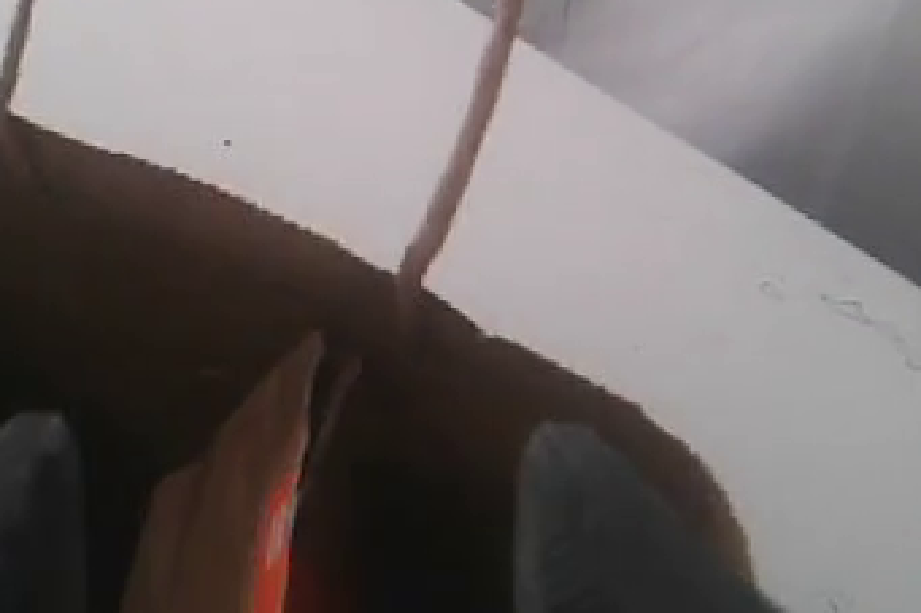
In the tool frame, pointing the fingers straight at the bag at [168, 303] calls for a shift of 2.0 cm left and 3.1 cm down.
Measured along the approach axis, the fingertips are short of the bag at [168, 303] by 10.7 cm.
